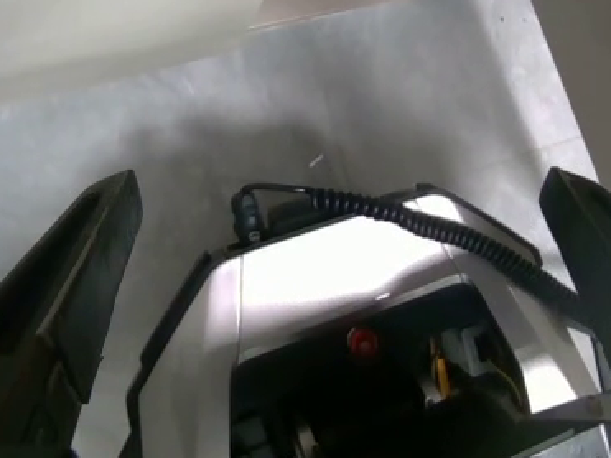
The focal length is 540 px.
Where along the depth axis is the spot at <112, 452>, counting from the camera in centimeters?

70.8

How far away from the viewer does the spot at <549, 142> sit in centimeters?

81.7

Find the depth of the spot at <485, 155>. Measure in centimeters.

79.3

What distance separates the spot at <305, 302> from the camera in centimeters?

49.9

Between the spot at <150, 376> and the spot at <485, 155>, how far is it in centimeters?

56.1

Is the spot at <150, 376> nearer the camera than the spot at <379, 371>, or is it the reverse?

spot at <150, 376>

